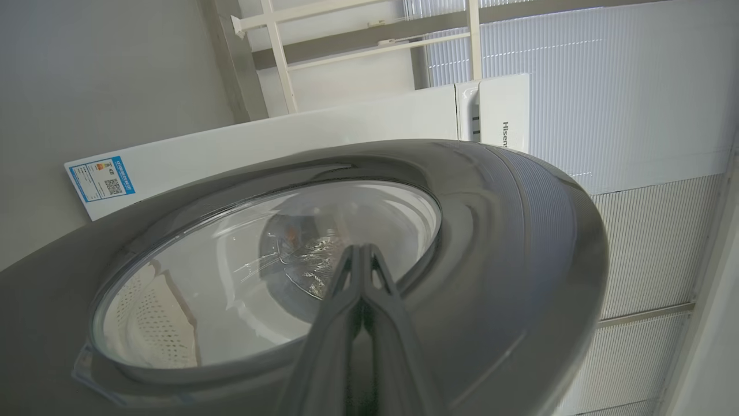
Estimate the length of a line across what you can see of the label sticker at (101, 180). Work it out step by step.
Physical size ≈ 6.7 cm
Endpoints: (97, 160), (106, 198)
Size in the image = sqrt((106 - 97)^2 + (198 - 160)^2) = 39 px
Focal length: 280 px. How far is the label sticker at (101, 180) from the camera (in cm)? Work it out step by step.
Depth = focal length * physical size / size in the image = 280 * 6.7 / 39 = 48.1 cm
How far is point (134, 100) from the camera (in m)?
0.61
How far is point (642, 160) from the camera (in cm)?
110.3
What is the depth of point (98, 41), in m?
0.55
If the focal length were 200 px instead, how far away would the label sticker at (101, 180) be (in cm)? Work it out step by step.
Depth = focal length * physical size / size in the image = 200 * 6.7 / 39 = 34.4 cm
